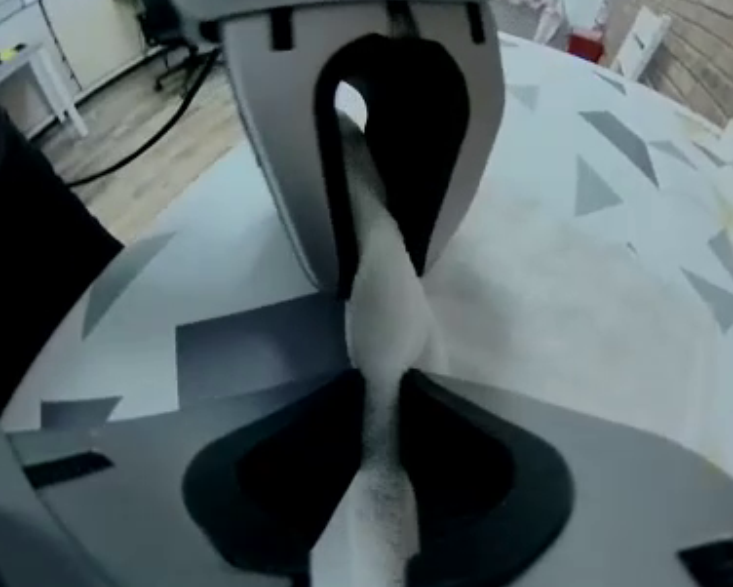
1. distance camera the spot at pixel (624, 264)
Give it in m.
0.145
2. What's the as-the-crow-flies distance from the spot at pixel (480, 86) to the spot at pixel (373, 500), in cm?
16.6
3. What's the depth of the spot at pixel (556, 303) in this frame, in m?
0.137
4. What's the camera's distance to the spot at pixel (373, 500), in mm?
113
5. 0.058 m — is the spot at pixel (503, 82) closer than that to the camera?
Nope.
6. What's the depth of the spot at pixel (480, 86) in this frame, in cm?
8.5
